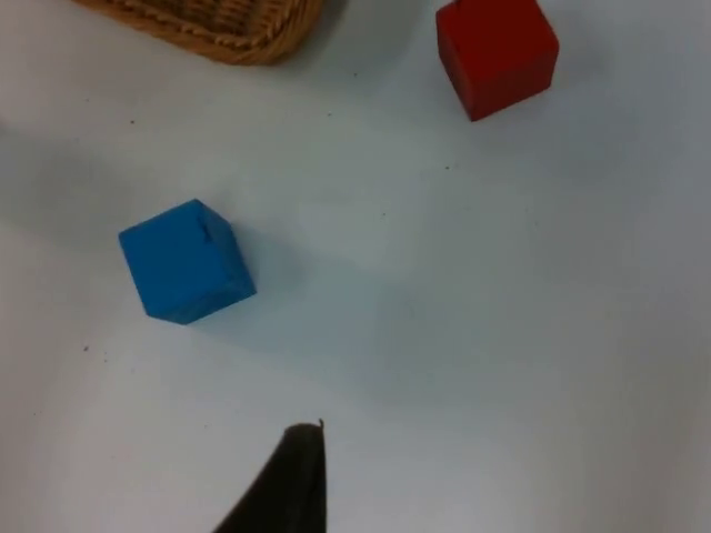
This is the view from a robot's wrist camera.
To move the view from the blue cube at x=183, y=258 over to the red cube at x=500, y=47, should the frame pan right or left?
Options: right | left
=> right
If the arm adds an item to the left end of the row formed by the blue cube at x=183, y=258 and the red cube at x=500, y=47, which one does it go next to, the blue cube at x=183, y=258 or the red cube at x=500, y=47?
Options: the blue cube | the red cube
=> the blue cube
